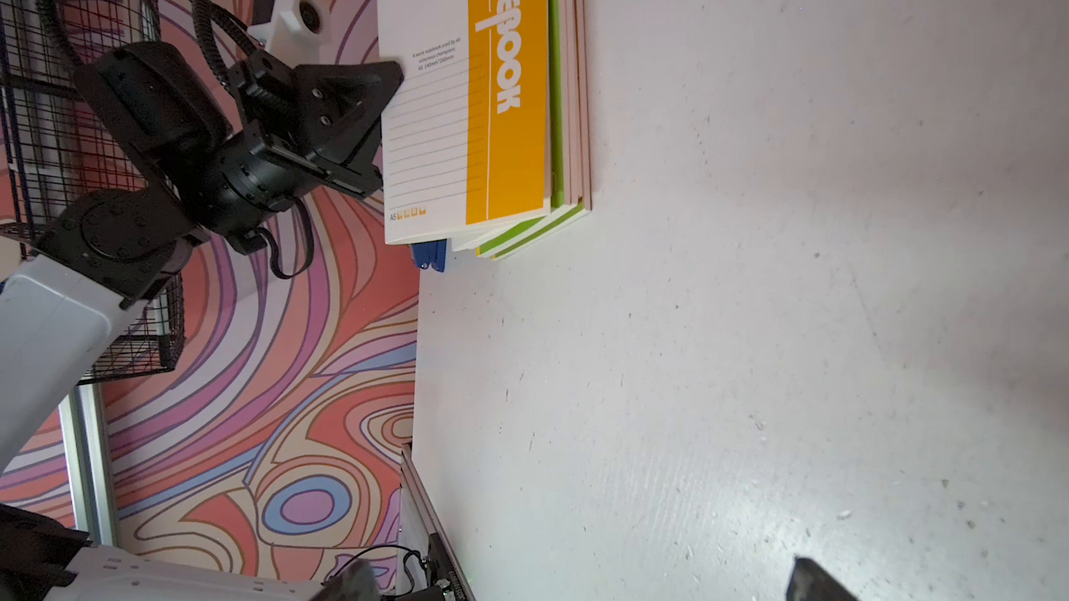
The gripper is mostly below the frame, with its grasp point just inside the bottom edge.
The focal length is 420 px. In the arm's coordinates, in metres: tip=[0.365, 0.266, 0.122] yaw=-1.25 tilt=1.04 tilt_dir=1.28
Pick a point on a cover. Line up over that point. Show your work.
Cover: at (471, 96)
Spot straight below the gripper: (829, 499)
Error right in the picture ≈ -0.203 m
Error up in the picture ≈ 0.222 m
Picture right, in the arm's axes = (cos(yaw), sin(yaw)) = (cos(-1.25), sin(-1.25)) = (0.315, -0.949)
Picture up, in the arm's axes = (-sin(yaw), cos(yaw)) = (0.949, 0.315)
Move = error right * picture right + error up * picture up = -0.203 * (0.315, -0.949) + 0.222 * (0.949, 0.315) = (0.147, 0.263) m
Target = tip + move = (0.365, 0.266) + (0.147, 0.263) = (0.512, 0.529) m
Distance to move = sqrt(0.147^2 + 0.263^2) = 0.301 m
Lined up to begin with (within 0.02 m)? 0.301 >= 0.02, so no
